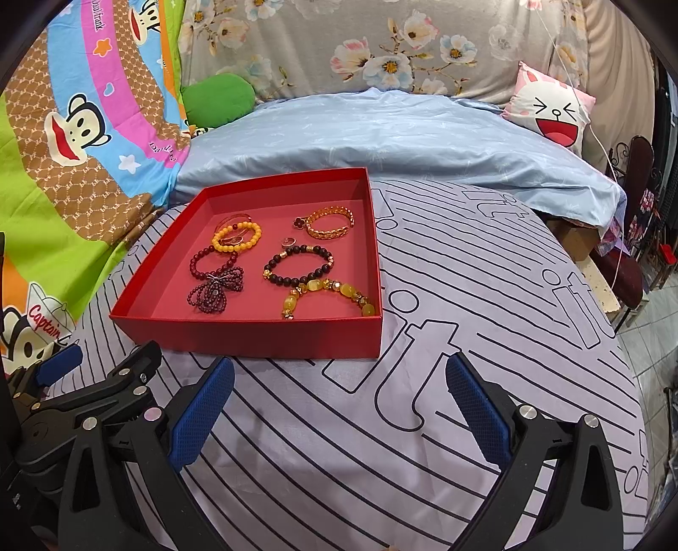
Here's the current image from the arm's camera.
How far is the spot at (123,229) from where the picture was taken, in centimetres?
34.6 centimetres.

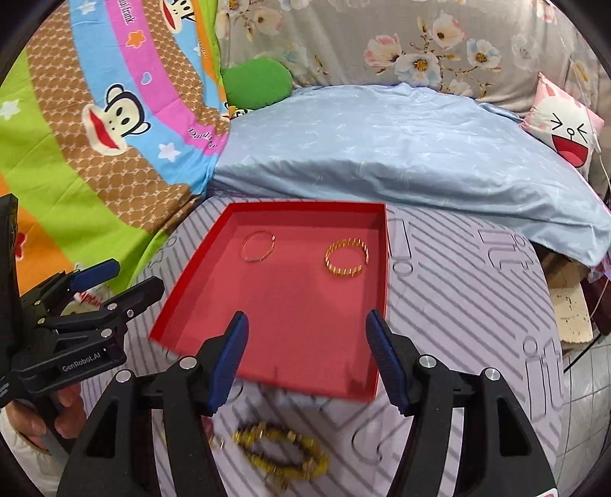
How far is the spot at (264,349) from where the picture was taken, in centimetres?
23.9 centimetres.

